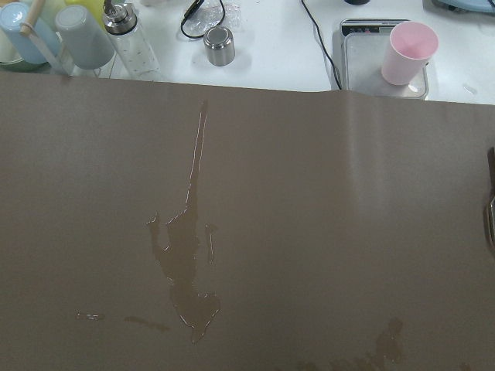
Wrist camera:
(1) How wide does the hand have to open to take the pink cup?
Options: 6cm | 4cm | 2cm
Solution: 6cm
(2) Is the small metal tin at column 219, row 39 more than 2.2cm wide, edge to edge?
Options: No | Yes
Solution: Yes
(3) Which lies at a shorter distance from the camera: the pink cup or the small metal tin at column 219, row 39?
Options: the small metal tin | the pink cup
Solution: the pink cup
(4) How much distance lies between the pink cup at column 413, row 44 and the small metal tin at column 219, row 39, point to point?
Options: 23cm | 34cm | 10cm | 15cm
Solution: 34cm
